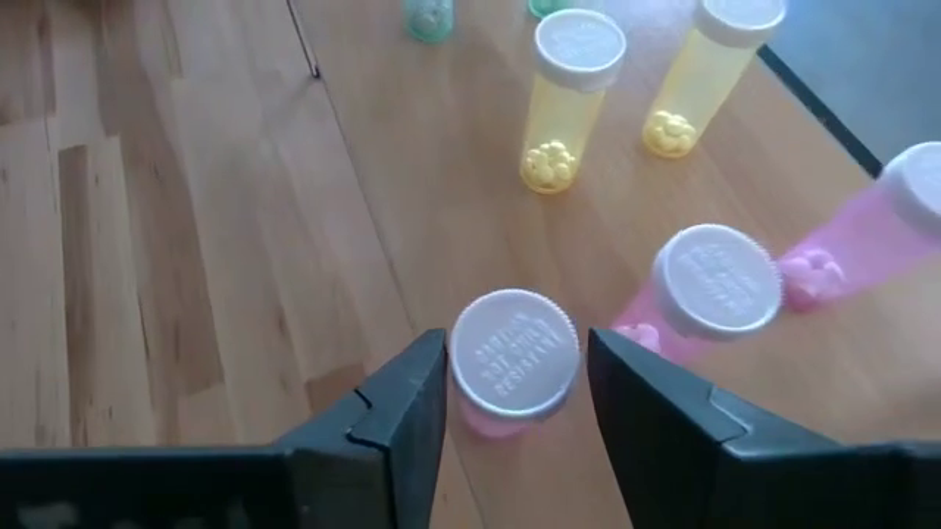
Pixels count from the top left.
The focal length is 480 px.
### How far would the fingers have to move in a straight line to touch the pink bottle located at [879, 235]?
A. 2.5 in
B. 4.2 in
B

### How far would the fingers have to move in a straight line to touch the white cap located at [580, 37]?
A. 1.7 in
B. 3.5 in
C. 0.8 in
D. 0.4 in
B

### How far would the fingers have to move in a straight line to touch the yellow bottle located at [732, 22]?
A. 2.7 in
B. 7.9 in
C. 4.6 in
C

